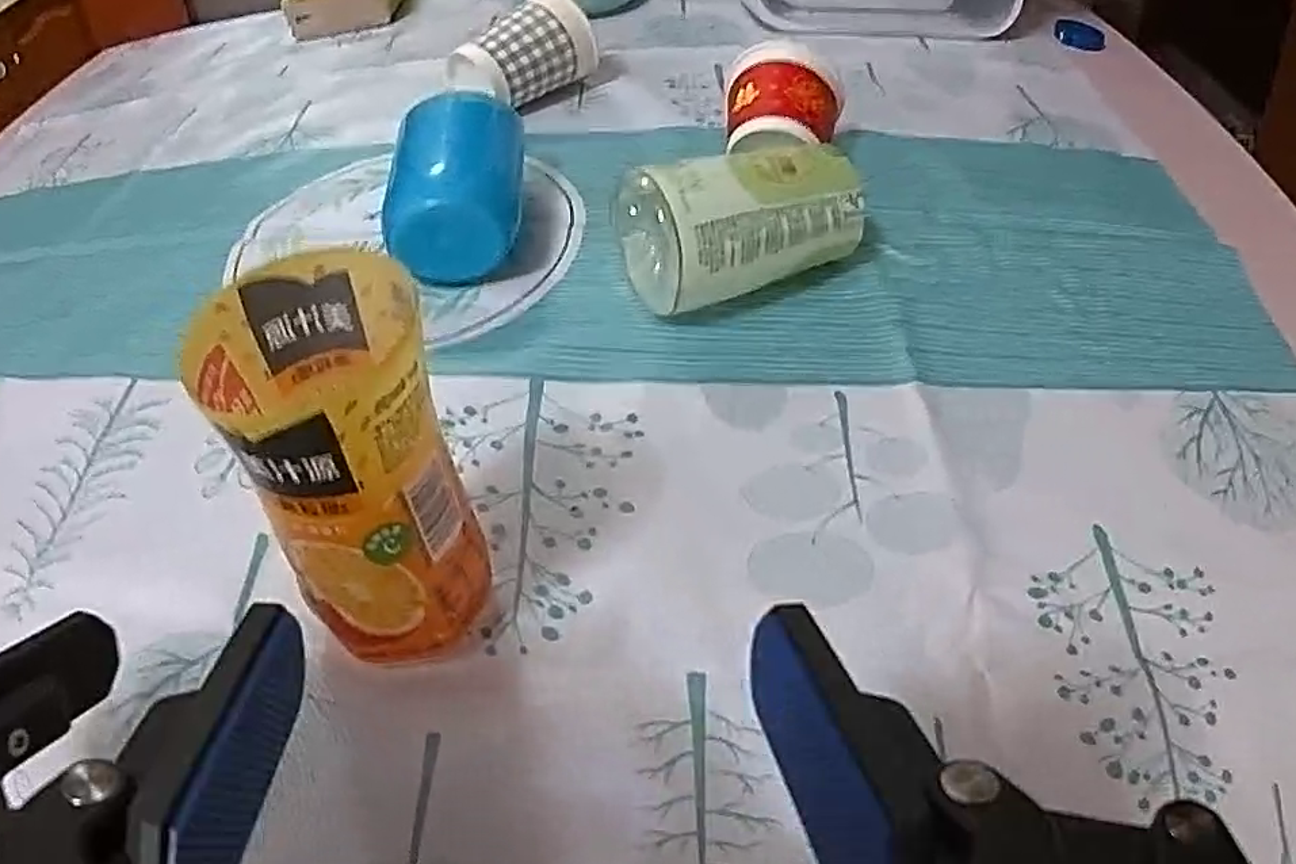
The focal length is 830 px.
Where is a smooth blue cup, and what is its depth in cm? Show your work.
Pixel: (452, 209)
Edge pixels: (388, 186), (522, 190)
Size in pixels = √((522 - 388)² + (190 - 186)²) = 134 px
Physical size ≈ 6.5 cm
Depth = focal length · physical size / size in pixels = 830 · 6.5 / 134 = 40.3 cm
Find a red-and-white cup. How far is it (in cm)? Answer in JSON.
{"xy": [783, 92], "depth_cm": 40.3}
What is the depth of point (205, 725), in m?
0.088
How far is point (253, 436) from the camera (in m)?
0.182
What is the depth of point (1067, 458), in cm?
28.5
